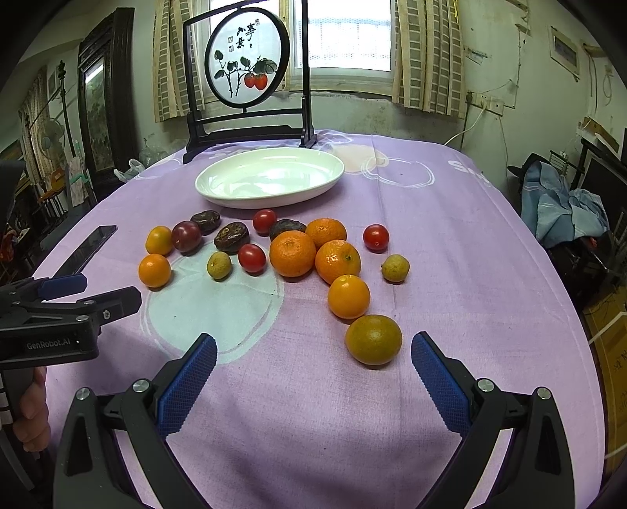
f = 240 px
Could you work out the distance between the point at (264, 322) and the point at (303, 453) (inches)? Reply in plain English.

The Euclidean distance from the point at (264, 322) to the point at (303, 453) measures 4.4 inches.

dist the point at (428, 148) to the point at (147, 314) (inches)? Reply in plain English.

The point at (428, 148) and the point at (147, 314) are 27.4 inches apart.

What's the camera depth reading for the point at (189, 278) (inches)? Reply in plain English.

The estimated depth of the point at (189, 278) from the camera is 9.4 inches.

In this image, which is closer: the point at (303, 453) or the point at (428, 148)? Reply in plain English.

Looking at the point at (303, 453) and the point at (428, 148), what sits nearer the lens is the point at (303, 453).

